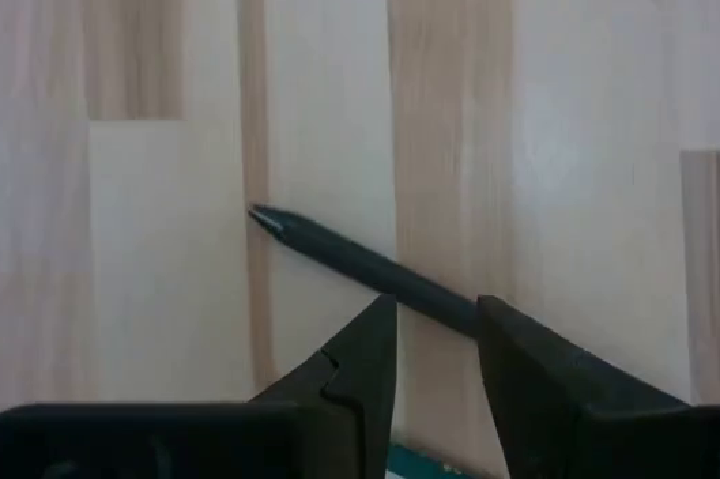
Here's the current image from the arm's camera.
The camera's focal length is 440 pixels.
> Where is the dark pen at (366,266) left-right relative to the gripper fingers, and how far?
1.9 cm left.
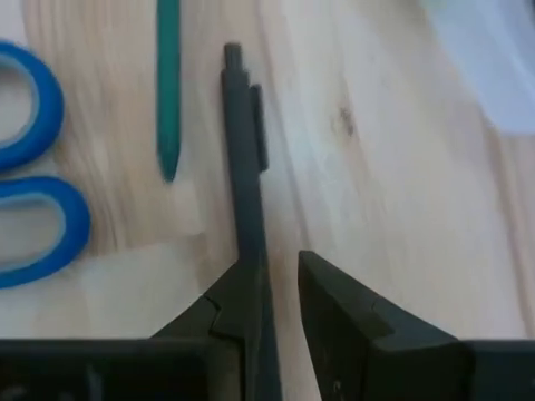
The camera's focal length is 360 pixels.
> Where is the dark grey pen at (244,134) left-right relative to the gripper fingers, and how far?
1.1 cm left.
